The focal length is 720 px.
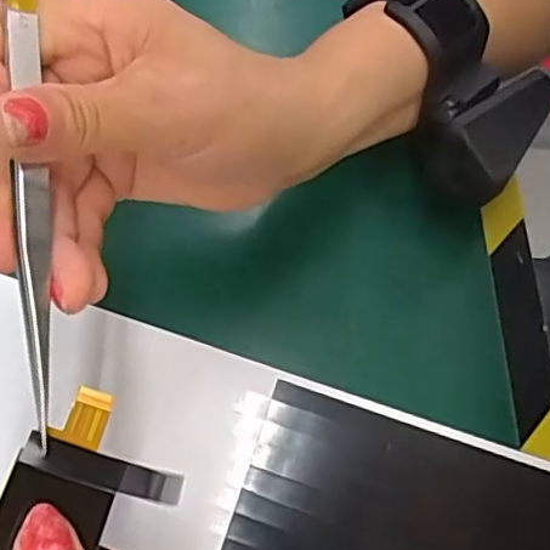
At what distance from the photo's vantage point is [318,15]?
0.583 m

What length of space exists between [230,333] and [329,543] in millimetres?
169

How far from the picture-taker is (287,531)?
0.425 meters

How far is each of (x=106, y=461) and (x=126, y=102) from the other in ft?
0.316

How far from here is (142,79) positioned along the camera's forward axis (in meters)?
0.195

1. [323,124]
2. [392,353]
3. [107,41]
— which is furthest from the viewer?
[392,353]

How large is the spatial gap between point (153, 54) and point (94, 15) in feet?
0.067

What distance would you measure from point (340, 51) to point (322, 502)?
0.268 meters

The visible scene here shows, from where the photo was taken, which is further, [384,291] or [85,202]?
[384,291]

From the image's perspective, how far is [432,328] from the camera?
11.83 inches

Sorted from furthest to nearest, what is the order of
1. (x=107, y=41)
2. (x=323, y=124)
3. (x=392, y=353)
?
1. (x=392, y=353)
2. (x=323, y=124)
3. (x=107, y=41)

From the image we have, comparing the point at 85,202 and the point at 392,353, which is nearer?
the point at 85,202

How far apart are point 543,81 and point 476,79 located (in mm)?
37

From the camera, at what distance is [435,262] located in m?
0.300

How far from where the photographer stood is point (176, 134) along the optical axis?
199 millimetres

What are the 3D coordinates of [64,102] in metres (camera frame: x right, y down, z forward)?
(-0.055, -0.046, 0.186)

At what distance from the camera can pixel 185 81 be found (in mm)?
198

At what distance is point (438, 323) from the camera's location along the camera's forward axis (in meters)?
0.300

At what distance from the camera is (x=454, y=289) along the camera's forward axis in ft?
0.975

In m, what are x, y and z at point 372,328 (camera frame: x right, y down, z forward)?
(0.040, 0.021, 0.307)

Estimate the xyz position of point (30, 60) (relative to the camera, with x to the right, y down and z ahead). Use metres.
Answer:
(-0.068, -0.060, 0.196)
